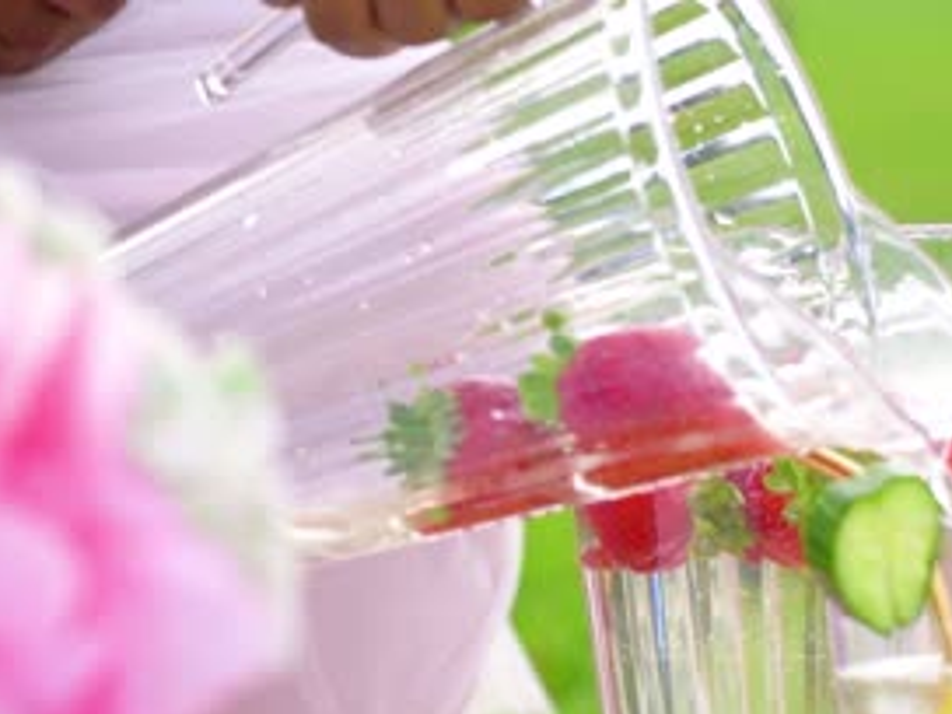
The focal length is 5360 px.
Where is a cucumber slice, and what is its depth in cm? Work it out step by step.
Pixel: (876, 544)
Edge pixels: (866, 470), (890, 631)
Size in pixels = √((890 - 866)² + (631 - 470)²) = 163 px
True size ≈ 3.7 cm
Distance = focal length · true size / size in pixels = 5360 · 3.7 / 163 = 121.7 cm
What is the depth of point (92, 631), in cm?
81.5
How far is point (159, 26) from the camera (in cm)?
158.0
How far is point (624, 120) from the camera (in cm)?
119.4
